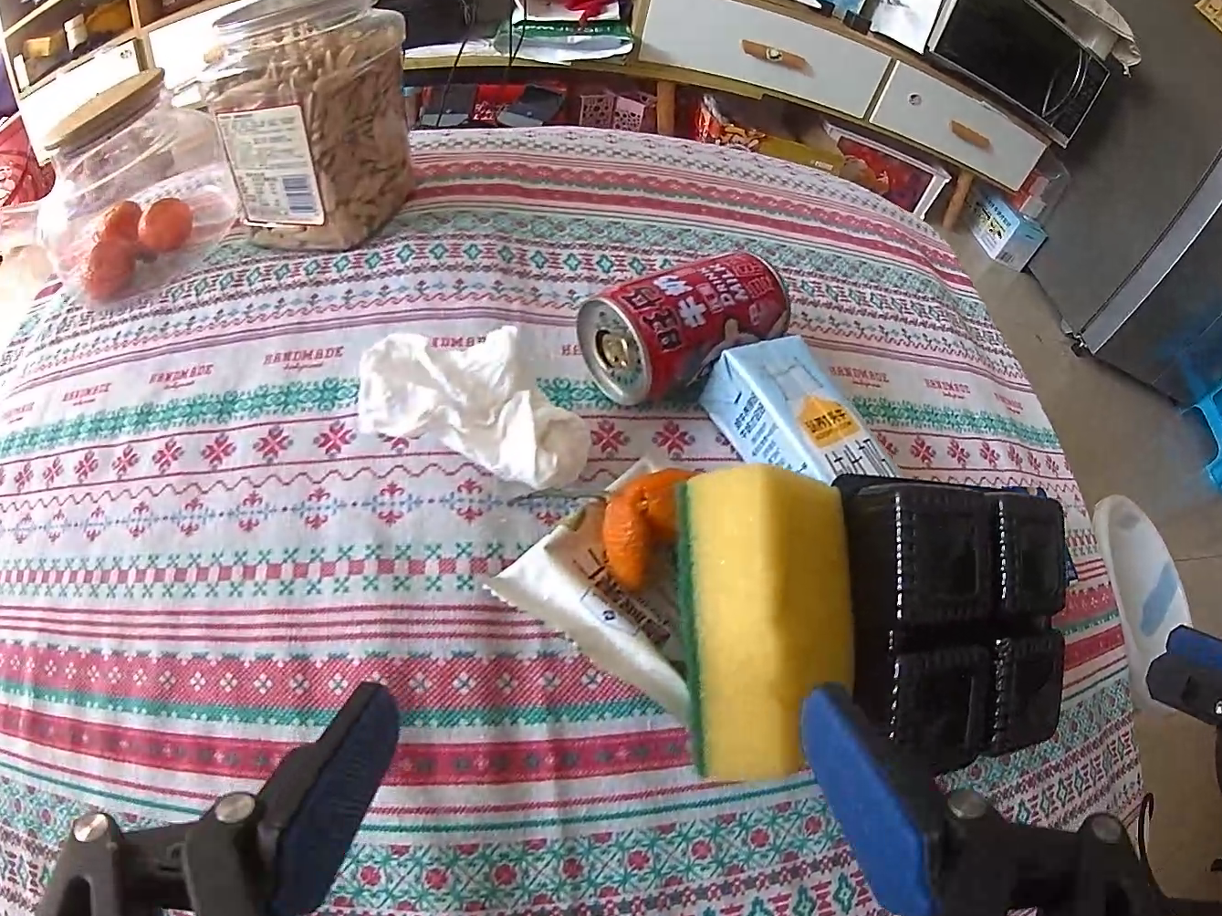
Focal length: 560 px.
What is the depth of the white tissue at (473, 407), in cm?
20.2
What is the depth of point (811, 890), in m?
0.163
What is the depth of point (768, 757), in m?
0.134
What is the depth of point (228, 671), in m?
0.164
